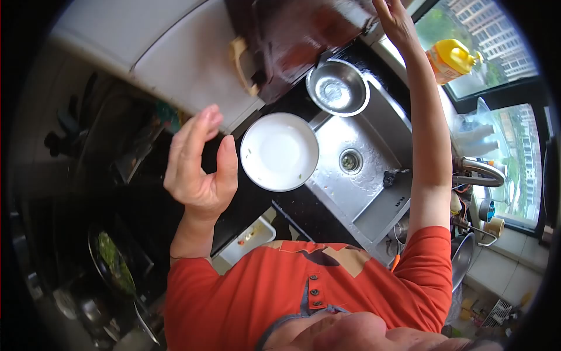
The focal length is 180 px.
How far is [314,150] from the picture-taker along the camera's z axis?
45.5cm

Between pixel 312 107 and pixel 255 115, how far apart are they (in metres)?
0.178

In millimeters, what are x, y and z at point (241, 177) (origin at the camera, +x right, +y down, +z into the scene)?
(-116, -14, 494)

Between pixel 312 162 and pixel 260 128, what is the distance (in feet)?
0.527

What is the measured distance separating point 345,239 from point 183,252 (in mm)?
446

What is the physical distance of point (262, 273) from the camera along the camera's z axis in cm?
27.0

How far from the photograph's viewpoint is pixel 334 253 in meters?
0.315

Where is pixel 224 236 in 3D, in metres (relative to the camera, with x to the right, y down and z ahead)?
(-0.184, 0.170, 0.525)

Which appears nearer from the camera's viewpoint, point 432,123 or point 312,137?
point 432,123

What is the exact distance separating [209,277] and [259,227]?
428 mm

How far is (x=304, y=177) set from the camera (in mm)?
468

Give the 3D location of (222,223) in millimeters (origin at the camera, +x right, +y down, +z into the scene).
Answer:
(-185, 124, 515)

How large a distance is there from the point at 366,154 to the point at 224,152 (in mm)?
683

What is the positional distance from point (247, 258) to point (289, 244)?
9.1 centimetres

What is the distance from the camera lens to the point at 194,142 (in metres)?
0.134

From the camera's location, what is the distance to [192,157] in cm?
13.6

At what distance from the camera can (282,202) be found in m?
0.501

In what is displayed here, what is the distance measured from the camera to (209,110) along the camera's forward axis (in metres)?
0.136

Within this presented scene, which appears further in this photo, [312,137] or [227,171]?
[312,137]

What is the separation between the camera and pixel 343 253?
30.9 centimetres
